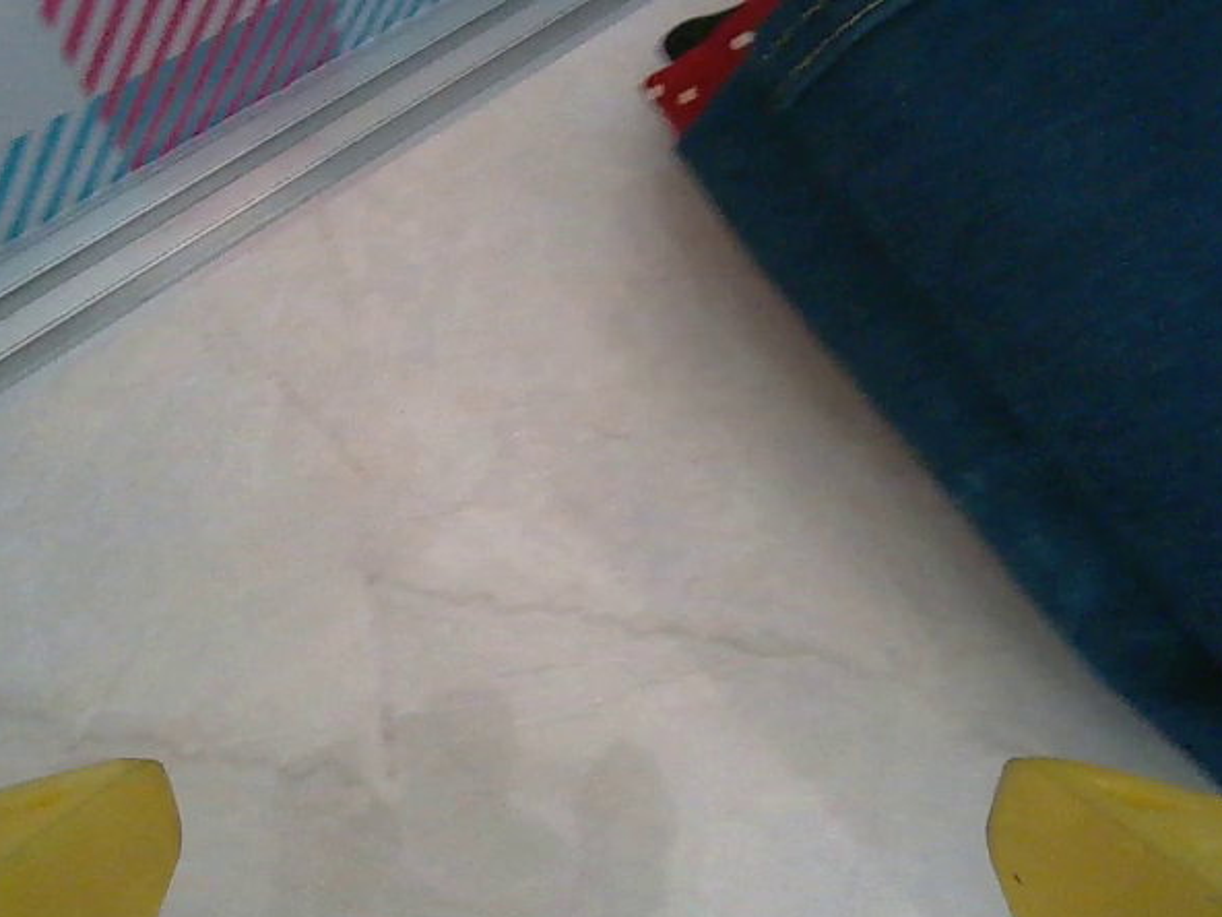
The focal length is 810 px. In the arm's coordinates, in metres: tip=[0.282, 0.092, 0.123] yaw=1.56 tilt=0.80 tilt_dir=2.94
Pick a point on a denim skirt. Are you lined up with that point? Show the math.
Denim skirt: at (1043, 269)
Where the gripper would land if lowered vertically: (496, 788)
Error right in the image ≈ 0.099 m
Error up in the image ≈ 0.098 m
Image right, in the arm's axes = (cos(yaw), sin(yaw)) = (cos(1.56), sin(1.56)) = (0.011, 1.000)
Image up, in the arm's axes = (-sin(yaw), cos(yaw)) = (-1.000, 0.011)
Move = error right × image right + error up × image up = 0.099 × (0.011, 1.000) + 0.098 × (-1.000, 0.011) = (-0.097, 0.100) m
Target = tip + move = (0.282, 0.092) + (-0.097, 0.100) = (0.185, 0.192) m
Length of the move = √((-0.097)² + 0.100²) = 0.139 m
Lined up (within 0.02 m)? 0.139 ≥ 0.02, so no
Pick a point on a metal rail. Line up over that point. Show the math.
Metal rail: at (238, 166)
Where the gripper would land if lowered vertically: (496, 788)
Error right in the image ≈ -0.082 m
Error up in the image ≈ 0.180 m
Image right, in the arm's axes = (cos(yaw), sin(yaw)) = (cos(1.56), sin(1.56)) = (0.011, 1.000)
Image up, in the arm's axes = (-sin(yaw), cos(yaw)) = (-1.000, 0.011)
Move = error right × image right + error up × image up = -0.082 × (0.011, 1.000) + 0.180 × (-1.000, 0.011) = (-0.181, -0.080) m
Target = tip + move = (0.282, 0.092) + (-0.181, -0.080) = (0.101, 0.012) m
Length of the move = √((-0.181)² + (-0.080)²) = 0.198 m
Lined up before moving (within 0.02 m)? 0.198 ≥ 0.02, so no
